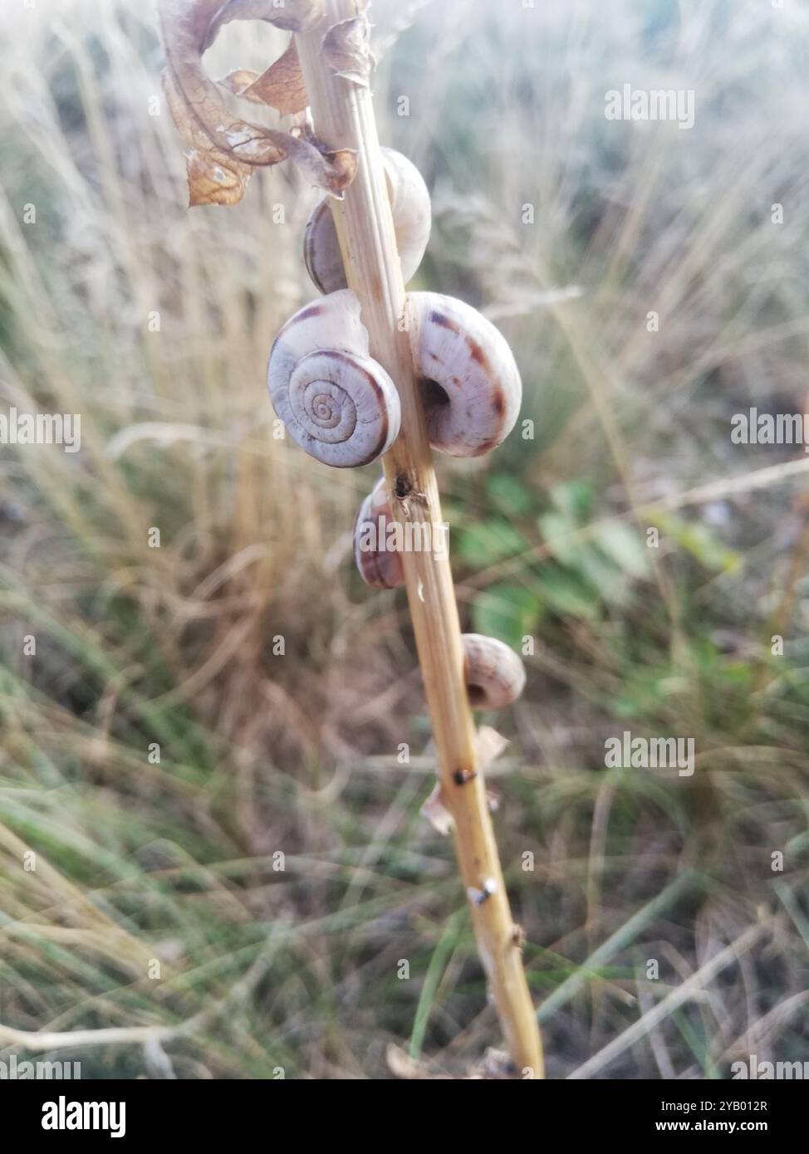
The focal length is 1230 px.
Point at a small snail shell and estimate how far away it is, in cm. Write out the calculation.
Position in the image: (331, 385)
Edges: (308, 305), (357, 464)
Size in the image = √((357 - 308)² + (464 - 305)²) = 166 px
True size ≈ 1.6 cm
Distance = focal length · true size / size in the image = 1230 · 1.6 / 166 = 11.9 cm
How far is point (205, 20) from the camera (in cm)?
11.0
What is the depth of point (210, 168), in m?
0.120
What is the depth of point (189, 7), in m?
0.109
